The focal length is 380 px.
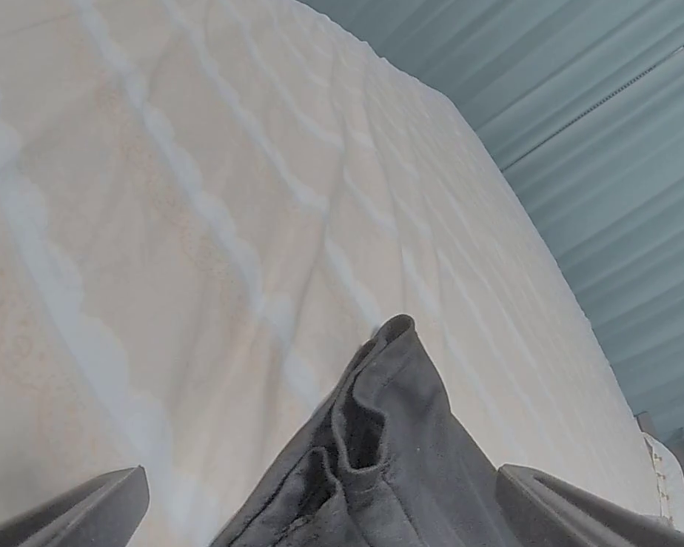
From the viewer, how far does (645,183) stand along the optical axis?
123.5 cm

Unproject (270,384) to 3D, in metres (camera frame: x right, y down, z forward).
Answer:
(-0.028, 0.044, 0.145)

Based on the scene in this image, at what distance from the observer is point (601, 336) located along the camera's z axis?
1.460m

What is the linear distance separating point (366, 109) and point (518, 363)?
324 mm

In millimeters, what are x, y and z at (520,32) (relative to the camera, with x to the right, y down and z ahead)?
(700, -942, 1287)

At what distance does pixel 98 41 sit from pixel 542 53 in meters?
1.609

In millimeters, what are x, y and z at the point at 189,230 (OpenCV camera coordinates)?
(-64, -18, 152)

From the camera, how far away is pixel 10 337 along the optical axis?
0.084 metres

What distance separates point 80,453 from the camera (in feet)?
0.275

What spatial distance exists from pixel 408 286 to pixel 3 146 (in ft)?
0.803

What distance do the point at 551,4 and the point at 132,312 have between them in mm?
1747

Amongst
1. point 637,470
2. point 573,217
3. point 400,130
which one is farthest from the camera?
point 573,217

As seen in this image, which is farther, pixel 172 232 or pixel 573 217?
pixel 573 217

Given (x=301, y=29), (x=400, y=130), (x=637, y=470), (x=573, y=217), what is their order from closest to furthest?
(x=301, y=29) → (x=400, y=130) → (x=637, y=470) → (x=573, y=217)

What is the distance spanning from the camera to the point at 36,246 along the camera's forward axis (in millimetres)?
100

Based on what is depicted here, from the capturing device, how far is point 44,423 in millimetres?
81

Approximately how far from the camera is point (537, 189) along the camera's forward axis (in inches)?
56.43

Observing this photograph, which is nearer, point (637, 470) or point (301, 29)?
point (301, 29)

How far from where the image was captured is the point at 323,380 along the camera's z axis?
0.555ft

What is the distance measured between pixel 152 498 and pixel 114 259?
7.9cm

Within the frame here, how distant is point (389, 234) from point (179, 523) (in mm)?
236

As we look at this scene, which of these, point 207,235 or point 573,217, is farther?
point 573,217

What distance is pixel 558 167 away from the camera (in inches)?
54.11
